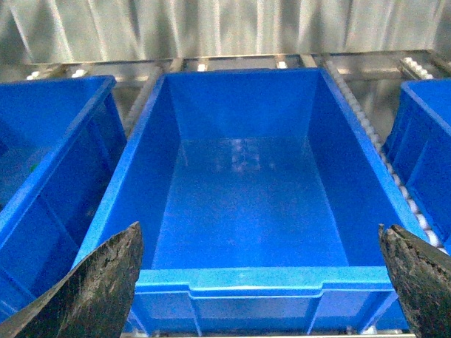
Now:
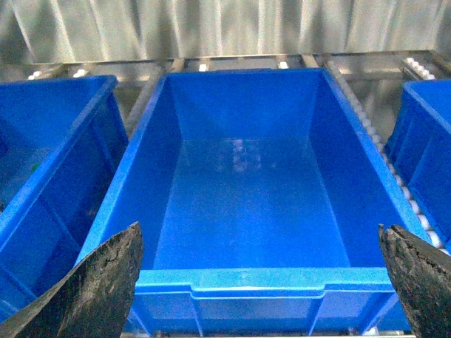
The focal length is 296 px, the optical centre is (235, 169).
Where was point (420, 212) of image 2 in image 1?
[418, 211]
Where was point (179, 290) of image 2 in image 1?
[177, 289]
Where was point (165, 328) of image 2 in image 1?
[164, 327]
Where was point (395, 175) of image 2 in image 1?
[393, 175]
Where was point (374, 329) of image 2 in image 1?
[372, 328]
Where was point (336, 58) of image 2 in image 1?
[334, 58]
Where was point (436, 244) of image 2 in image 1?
[434, 243]
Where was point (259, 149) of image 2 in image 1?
[258, 148]
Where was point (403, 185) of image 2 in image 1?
[401, 184]
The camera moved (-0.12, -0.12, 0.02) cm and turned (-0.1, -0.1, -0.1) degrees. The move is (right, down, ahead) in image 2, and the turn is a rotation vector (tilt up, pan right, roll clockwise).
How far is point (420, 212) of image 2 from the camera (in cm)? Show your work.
In image 1: (418, 211)
Lens distortion: small
Without the rotation = (418, 211) rotated by (0.1, 0.1, 0.1) degrees = (419, 211)
Parallax in x = 419 - 420 = -1 px, too small to triangulate
Depth by eye: about 53.3 cm
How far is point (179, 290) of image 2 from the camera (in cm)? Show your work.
In image 1: (177, 289)
Lens distortion: small
Without the rotation = (177, 289) rotated by (0.1, 0.1, 0.1) degrees = (177, 288)
Parallax in x = 177 - 179 = -2 px, too small to triangulate
Depth by eye: about 28.1 cm
